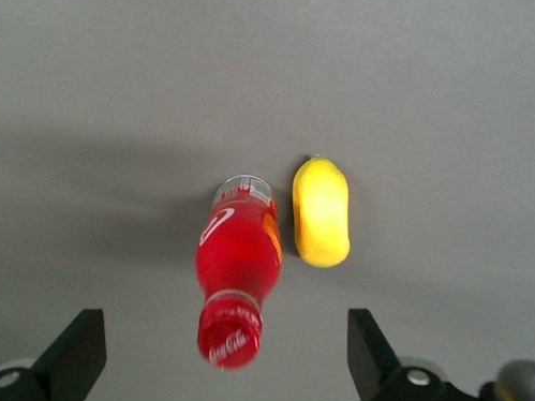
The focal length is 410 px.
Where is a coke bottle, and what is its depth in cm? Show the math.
Position in the image: (238, 252)
Opposite edges: (196, 271), (279, 271)
Span in the image = 279 - 196 = 83 px
True span: about 4.5 cm
Depth = focal length * true span / span in the image = 410 * 4.5 / 83 = 22.2 cm
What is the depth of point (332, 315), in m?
0.37
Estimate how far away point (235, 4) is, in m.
0.30
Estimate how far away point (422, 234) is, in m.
0.35
